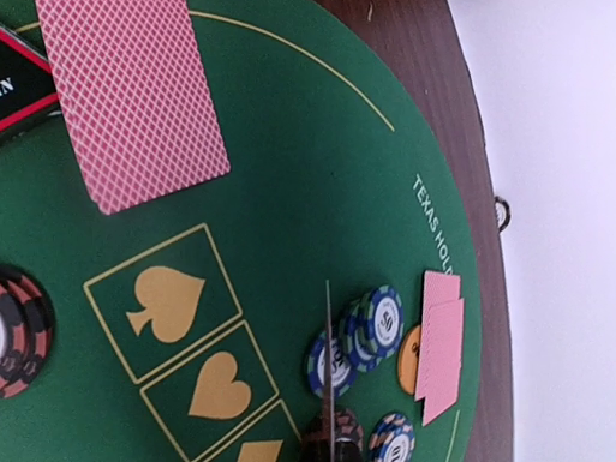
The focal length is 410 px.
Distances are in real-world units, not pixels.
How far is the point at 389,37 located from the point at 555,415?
482 mm

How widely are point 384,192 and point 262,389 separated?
13.4 cm

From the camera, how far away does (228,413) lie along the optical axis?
6.43 inches

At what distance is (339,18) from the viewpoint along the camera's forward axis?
0.224 metres

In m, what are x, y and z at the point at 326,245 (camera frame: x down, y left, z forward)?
(0.007, -0.009, 0.207)

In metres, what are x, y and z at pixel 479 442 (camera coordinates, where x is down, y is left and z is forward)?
(0.214, -0.173, 0.350)

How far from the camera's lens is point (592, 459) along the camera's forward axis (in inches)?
15.31

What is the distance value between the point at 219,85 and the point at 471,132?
25.5 centimetres

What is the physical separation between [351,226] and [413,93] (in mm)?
123

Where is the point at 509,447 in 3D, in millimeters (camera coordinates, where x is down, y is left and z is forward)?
(275, -256, 424)

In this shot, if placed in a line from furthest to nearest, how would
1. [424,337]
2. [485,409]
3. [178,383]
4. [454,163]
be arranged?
[485,409], [454,163], [424,337], [178,383]

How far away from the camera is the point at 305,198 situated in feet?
0.649

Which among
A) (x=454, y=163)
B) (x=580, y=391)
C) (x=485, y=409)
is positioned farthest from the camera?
(x=580, y=391)

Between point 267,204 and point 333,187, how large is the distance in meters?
0.044

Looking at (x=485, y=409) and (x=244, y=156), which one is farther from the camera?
(x=485, y=409)

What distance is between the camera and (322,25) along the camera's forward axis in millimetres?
210

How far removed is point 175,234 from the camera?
0.498ft

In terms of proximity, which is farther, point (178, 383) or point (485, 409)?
point (485, 409)

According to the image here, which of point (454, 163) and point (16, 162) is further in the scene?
point (454, 163)

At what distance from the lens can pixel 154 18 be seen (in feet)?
0.460

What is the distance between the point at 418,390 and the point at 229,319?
15.4 cm

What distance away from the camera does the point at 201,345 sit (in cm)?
15.7

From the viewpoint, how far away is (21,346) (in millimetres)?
102
